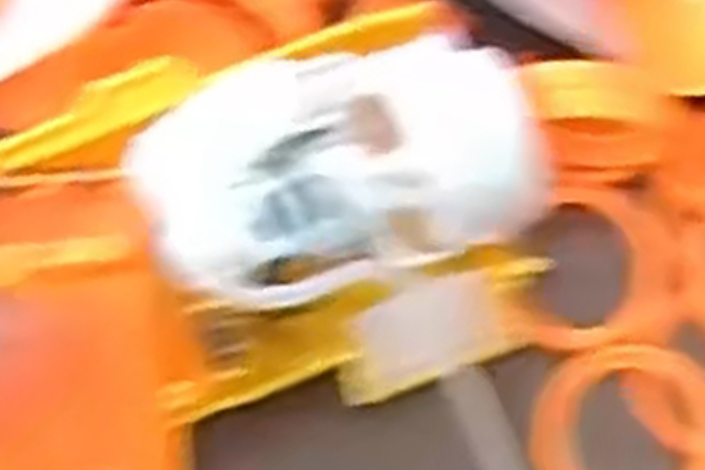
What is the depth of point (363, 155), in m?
0.268
